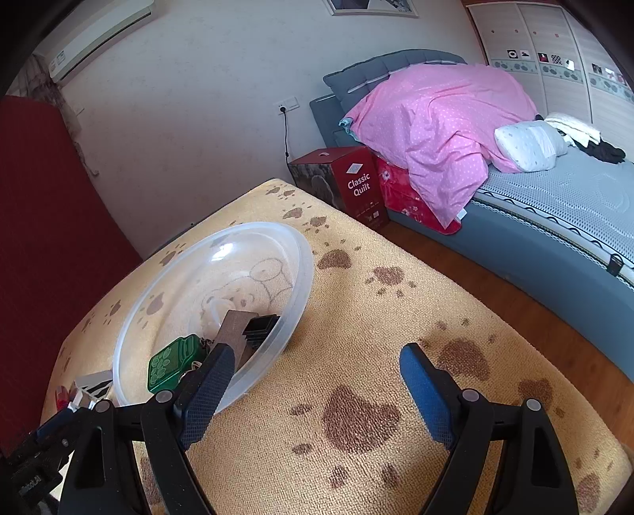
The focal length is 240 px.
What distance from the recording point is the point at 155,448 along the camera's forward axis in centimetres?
4.4

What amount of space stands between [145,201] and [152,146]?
0.369 m

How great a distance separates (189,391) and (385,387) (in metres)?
0.098

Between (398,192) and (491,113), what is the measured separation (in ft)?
2.247

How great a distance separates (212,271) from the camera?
0.910 feet

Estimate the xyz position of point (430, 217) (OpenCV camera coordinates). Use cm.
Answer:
(54.5, -30.1, 107.4)

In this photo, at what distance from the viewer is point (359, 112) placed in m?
1.223

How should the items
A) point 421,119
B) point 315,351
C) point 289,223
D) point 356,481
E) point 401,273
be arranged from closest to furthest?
point 356,481 → point 315,351 → point 401,273 → point 289,223 → point 421,119

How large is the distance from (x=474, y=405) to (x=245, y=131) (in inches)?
66.69

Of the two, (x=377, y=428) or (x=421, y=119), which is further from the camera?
(x=421, y=119)

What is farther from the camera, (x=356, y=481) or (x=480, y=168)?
(x=480, y=168)

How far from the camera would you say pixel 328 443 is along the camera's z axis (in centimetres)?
10.7

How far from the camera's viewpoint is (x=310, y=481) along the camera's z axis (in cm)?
9.4

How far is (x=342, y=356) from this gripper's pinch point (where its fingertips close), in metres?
0.023

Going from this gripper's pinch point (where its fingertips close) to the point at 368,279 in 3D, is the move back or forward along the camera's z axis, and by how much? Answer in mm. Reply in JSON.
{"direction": "forward", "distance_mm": 56}

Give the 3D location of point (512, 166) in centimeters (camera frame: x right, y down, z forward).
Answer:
(81.7, -47.7, 70.4)

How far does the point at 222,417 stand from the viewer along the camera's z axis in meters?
0.136

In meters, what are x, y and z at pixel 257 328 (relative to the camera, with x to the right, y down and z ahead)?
(-0.040, 0.032, 0.153)

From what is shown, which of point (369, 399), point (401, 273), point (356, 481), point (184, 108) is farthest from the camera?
point (184, 108)

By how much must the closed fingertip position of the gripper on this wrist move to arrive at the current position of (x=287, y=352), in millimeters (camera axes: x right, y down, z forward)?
(-23, 13, 32)

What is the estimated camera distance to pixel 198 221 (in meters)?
1.474

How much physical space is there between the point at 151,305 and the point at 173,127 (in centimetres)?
145.7

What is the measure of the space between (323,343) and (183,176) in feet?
5.225

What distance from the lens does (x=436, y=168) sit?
87.7cm

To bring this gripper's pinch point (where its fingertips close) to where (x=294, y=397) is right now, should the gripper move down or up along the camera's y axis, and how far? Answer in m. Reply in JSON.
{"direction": "down", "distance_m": 0.034}

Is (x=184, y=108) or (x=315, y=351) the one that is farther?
(x=184, y=108)

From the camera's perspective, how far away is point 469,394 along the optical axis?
0.223ft
